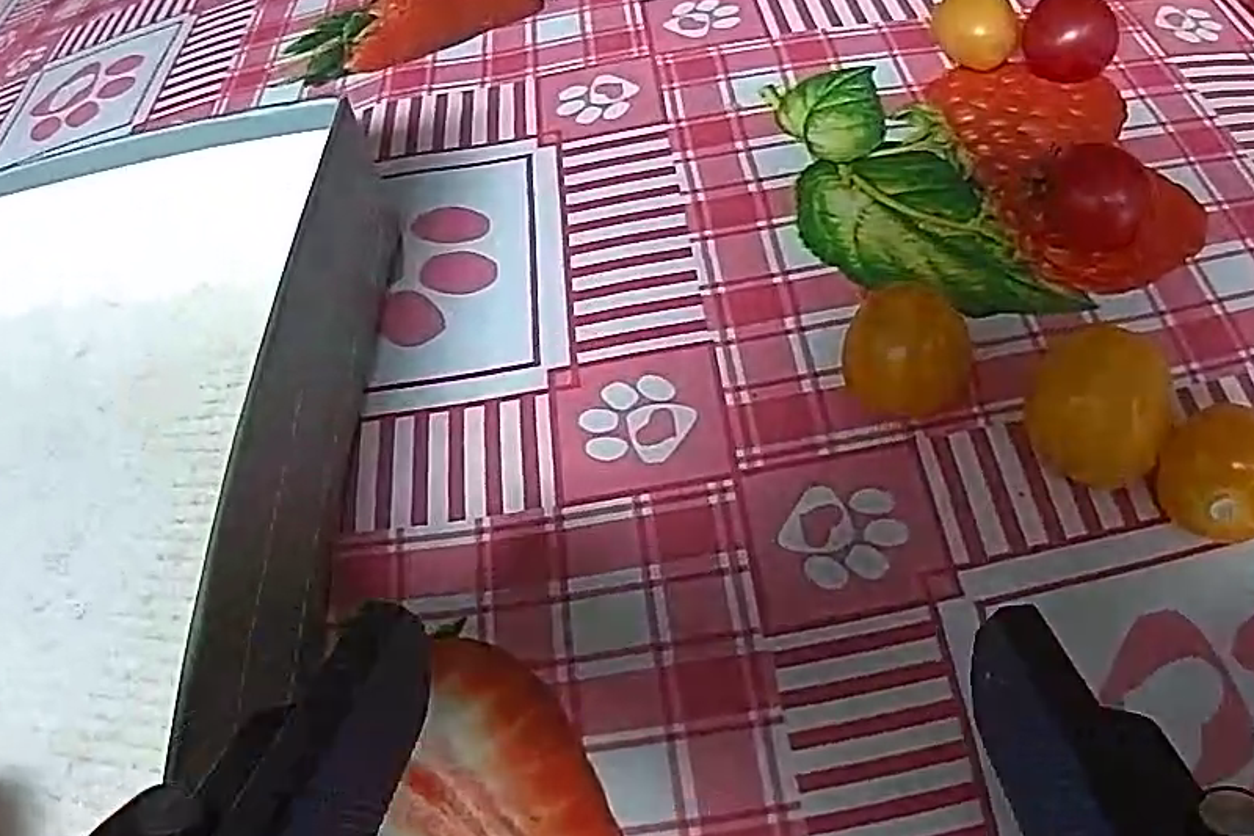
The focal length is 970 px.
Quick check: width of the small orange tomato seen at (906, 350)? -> roughly 0.8 inches
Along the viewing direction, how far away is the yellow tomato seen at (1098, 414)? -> roughly 5.4 inches
